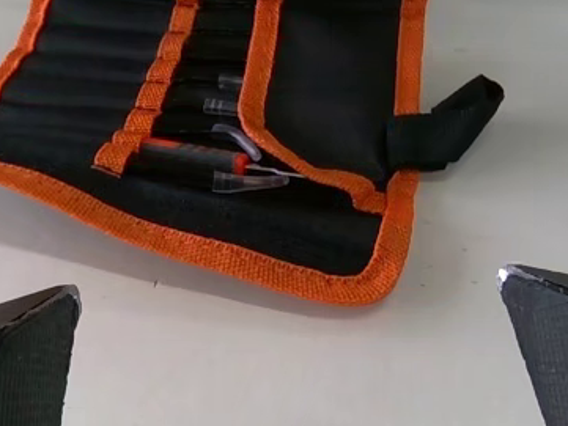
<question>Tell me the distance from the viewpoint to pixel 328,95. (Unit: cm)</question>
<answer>22.9 centimeters</answer>
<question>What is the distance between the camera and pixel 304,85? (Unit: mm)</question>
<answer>230 millimeters</answer>
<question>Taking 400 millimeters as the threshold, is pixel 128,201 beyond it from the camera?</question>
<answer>no</answer>
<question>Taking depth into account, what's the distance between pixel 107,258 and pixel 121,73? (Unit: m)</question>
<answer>0.090 meters</answer>
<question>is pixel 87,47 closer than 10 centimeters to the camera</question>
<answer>no</answer>
